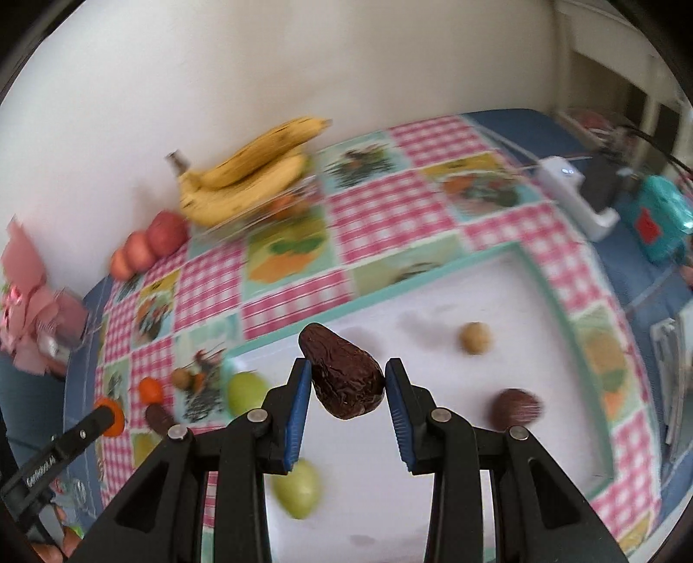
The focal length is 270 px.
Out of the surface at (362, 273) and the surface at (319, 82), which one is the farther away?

surface at (319, 82)

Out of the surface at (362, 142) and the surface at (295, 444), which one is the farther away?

surface at (362, 142)

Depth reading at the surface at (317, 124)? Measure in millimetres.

265

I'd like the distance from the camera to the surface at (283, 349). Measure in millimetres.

242

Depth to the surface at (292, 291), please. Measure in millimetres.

268

